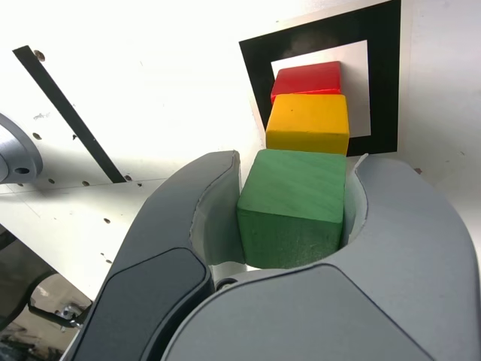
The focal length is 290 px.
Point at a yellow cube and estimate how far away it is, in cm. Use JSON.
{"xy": [306, 123], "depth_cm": 14.7}
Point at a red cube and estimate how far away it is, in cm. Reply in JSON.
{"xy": [316, 78], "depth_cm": 17.9}
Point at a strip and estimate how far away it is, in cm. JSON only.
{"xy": [24, 53], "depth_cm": 24.2}
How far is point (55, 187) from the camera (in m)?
0.364
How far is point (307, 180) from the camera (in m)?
0.107
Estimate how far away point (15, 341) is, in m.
4.412
